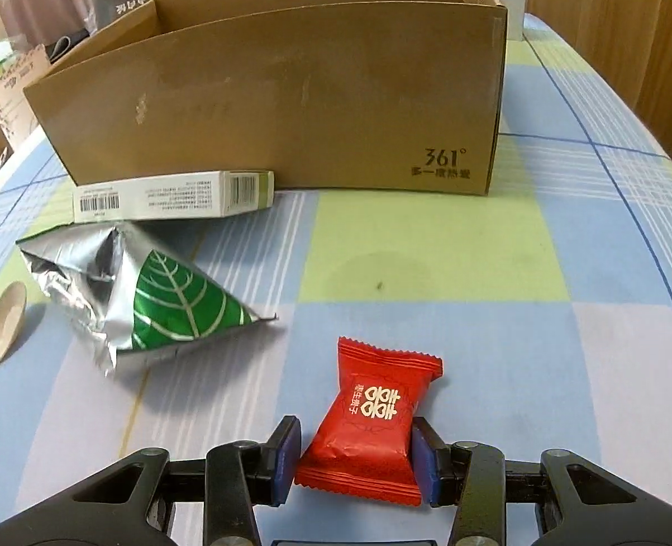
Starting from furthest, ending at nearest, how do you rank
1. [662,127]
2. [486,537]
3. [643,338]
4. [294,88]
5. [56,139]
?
[662,127]
[56,139]
[294,88]
[643,338]
[486,537]

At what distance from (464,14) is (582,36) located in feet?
2.13

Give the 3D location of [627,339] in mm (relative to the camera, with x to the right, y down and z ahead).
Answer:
(152, 30, 178)

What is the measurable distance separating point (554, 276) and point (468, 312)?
59 millimetres

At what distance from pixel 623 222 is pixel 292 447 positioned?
0.839 ft

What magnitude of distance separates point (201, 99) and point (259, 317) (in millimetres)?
140

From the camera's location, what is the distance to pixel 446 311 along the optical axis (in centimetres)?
20.5

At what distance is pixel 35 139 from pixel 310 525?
0.63 m

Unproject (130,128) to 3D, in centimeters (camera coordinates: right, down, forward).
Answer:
(-14.4, -10.6, 25.8)

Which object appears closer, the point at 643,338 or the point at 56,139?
the point at 643,338

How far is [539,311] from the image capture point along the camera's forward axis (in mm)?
197

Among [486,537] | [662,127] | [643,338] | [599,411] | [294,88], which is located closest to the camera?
[486,537]

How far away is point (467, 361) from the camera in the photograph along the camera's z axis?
0.604 feet

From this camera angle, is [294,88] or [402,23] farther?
[294,88]

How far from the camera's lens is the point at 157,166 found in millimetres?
284

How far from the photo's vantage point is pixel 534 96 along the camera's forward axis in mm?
356

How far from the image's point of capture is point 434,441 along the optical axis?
4.12 inches

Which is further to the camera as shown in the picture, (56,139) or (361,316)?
(56,139)

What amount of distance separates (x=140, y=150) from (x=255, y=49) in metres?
0.12

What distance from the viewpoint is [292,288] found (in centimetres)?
22.7

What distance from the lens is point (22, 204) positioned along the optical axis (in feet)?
1.20

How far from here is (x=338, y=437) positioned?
0.12m

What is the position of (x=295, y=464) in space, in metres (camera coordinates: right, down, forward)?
(-0.013, 0.058, 0.117)
